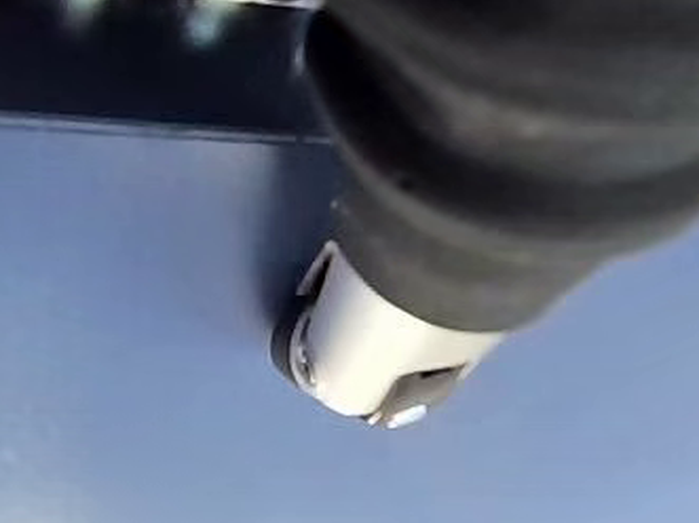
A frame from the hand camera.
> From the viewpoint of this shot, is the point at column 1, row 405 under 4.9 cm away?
no
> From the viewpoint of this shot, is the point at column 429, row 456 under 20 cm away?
yes
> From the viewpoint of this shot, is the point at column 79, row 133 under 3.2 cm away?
no
